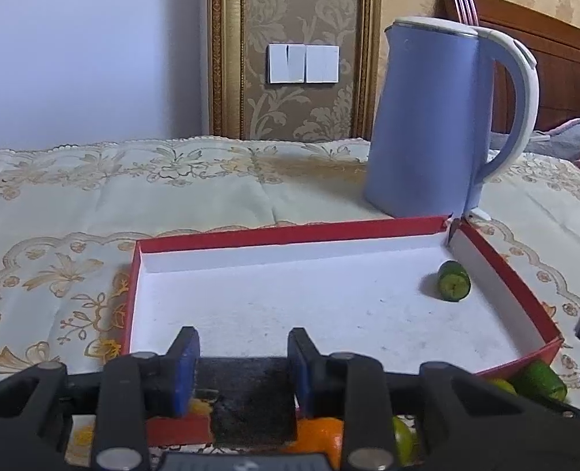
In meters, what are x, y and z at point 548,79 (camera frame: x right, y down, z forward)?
(0.862, -0.503, 1.160)

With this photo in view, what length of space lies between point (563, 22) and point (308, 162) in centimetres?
127.9

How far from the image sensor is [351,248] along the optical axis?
0.409m

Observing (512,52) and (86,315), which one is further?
(512,52)

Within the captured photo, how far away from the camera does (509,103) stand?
3.666 ft

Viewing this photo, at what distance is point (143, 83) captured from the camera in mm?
901

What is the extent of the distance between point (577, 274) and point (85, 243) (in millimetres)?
543

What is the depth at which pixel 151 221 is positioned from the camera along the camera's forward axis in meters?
0.455

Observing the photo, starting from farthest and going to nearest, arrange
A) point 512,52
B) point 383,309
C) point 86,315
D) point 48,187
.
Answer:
point 48,187 → point 512,52 → point 383,309 → point 86,315

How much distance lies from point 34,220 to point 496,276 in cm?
49.8

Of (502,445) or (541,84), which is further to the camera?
(541,84)

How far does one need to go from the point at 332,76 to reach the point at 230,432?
951mm

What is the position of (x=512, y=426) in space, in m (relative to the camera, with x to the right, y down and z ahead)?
(0.042, 0.035, 0.066)

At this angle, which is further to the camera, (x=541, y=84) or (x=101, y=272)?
(x=541, y=84)

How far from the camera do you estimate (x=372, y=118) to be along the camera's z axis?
104.9 centimetres

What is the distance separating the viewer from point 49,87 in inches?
32.22

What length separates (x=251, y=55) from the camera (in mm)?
876

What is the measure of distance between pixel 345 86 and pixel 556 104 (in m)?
0.804

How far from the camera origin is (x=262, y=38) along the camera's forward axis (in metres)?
0.867

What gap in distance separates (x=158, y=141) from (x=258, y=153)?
0.171 metres

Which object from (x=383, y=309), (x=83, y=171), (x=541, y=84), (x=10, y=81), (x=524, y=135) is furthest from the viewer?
(x=541, y=84)

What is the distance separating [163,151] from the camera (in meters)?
0.642

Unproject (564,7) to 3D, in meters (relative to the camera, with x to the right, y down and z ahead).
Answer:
(1.049, -0.831, 1.185)
